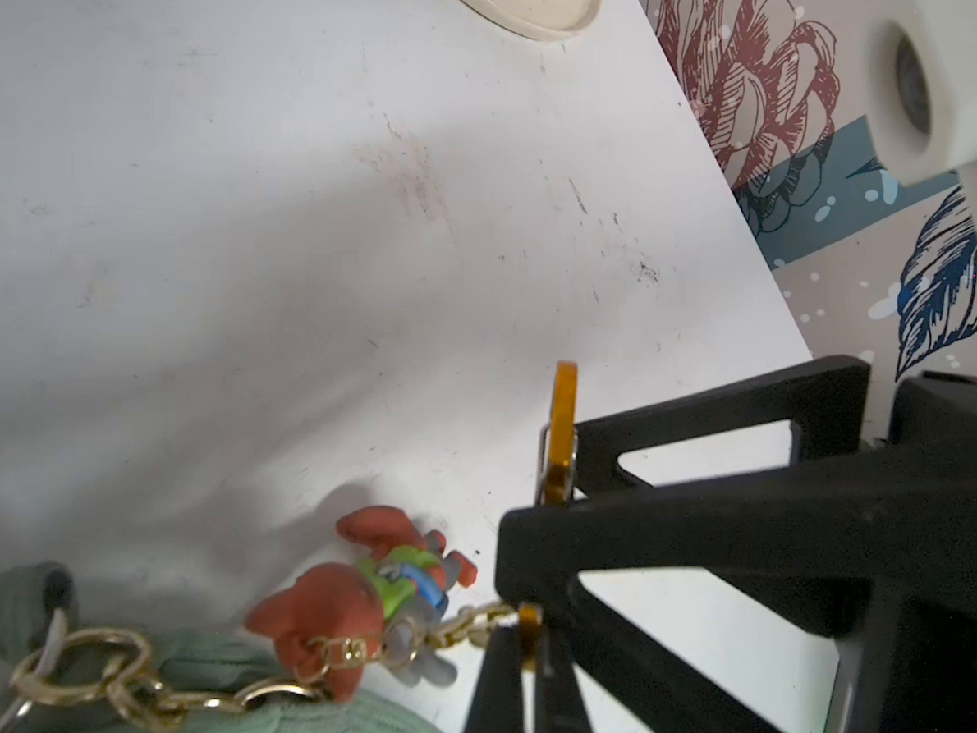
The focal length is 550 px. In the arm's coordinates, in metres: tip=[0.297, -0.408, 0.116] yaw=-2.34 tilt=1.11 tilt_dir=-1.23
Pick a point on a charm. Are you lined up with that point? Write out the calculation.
Charm: at (359, 614)
Where the gripper would land if it went straight down: (374, 650)
Gap right in the picture ≈ -0.005 m
Gap up in the picture ≈ 0.008 m
Picture right, in the arm's axes = (cos(yaw), sin(yaw)) = (cos(-2.34), sin(-2.34)) = (-0.696, -0.718)
Picture up, in the arm's axes = (-sin(yaw), cos(yaw)) = (0.718, -0.696)
Move = gap right × picture right + gap up × picture up = -0.005 × (-0.696, -0.718) + 0.008 × (0.718, -0.696) = (0.009, -0.002) m
Goal = tip + move = (0.297, -0.408) + (0.009, -0.002) = (0.306, -0.410) m
Distance to move = √(0.009² + (-0.002)²) = 0.009 m
Lined up (within 0.02 m)? 0.009 < 0.02, so yes
